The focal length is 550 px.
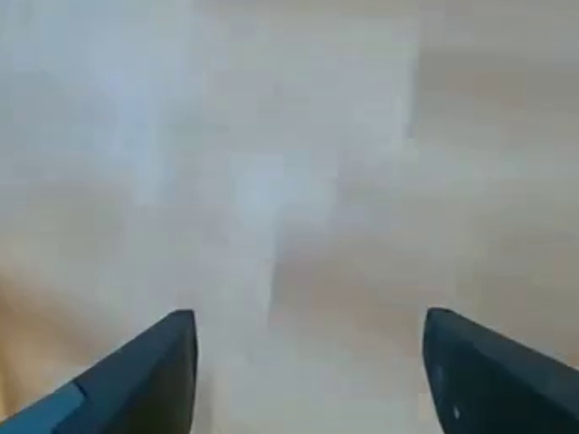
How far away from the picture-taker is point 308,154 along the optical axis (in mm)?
232

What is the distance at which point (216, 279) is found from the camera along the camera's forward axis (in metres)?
0.260

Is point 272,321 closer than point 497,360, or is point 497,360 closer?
point 497,360

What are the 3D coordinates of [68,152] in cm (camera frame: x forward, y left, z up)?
(30.8, 12.7, 3.6)

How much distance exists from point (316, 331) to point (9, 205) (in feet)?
0.739

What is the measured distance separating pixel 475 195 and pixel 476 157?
0.013 meters

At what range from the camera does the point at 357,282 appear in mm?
224

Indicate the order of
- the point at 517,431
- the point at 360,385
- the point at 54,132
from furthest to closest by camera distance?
the point at 54,132, the point at 360,385, the point at 517,431

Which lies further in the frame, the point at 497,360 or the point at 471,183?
the point at 471,183

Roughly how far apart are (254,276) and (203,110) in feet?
0.266

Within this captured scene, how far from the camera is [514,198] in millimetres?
193

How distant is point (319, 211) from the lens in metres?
0.230

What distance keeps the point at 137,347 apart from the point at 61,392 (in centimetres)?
1.7

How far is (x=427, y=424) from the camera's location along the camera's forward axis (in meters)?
0.212

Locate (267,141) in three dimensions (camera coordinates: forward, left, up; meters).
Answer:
(0.241, 0.010, 0.033)

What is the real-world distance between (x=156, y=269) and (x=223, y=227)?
5.0 cm

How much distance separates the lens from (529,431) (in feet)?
0.236

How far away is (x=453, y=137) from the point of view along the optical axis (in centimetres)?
20.2

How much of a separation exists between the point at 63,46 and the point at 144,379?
283 mm

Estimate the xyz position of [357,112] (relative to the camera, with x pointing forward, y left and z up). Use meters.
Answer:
(0.220, -0.026, 0.041)

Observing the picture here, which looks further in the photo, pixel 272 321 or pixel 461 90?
pixel 272 321

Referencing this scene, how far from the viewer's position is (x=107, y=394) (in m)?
0.067

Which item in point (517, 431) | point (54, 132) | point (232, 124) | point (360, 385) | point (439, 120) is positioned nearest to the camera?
point (517, 431)
